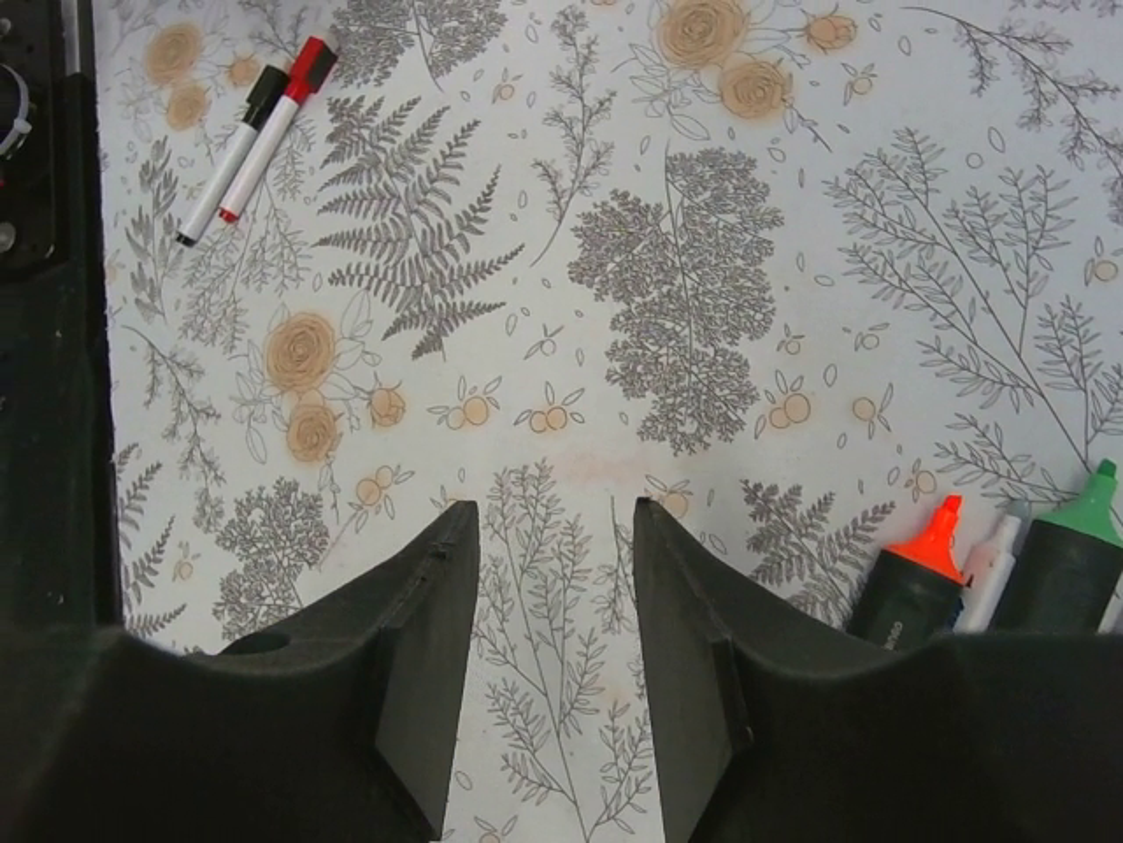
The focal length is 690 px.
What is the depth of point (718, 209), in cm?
28.8
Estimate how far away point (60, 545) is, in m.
0.348
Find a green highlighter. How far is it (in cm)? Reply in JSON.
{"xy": [1071, 561], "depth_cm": 21.7}
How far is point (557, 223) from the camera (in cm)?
30.6
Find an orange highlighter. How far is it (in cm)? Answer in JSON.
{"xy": [909, 596], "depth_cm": 22.7}
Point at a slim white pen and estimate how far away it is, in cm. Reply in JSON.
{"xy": [271, 86], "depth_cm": 35.3}
